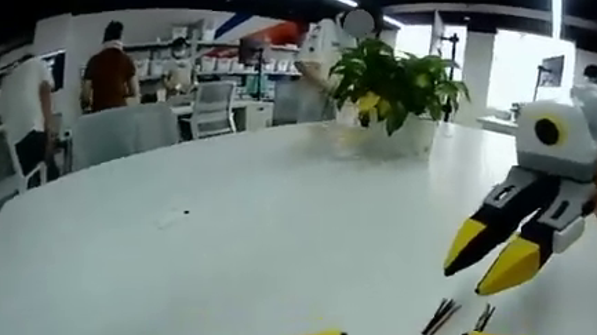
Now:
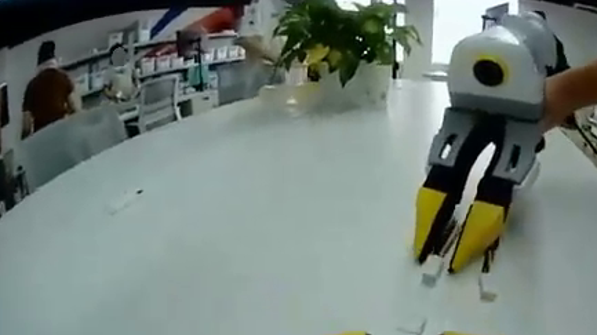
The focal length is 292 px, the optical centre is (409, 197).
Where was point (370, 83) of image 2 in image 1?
[415, 136]
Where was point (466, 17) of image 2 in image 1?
[523, 66]
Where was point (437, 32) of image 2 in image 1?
[494, 78]
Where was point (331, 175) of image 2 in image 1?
[362, 232]
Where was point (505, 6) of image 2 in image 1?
[561, 58]
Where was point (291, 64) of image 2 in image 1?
[344, 102]
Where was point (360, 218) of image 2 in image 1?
[377, 281]
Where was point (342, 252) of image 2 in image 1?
[355, 310]
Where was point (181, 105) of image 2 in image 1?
[235, 111]
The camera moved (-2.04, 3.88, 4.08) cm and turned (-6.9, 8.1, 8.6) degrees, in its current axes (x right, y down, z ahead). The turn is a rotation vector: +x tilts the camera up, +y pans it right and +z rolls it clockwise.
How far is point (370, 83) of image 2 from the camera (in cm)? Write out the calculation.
Match in image 1: (415, 136)
Lens distortion: too large to triangulate
Estimated depth ≈ 68.1 cm
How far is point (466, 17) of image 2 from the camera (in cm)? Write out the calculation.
Match in image 1: (523, 66)
Lens distortion: too large to triangulate
Estimated depth ≈ 477.1 cm
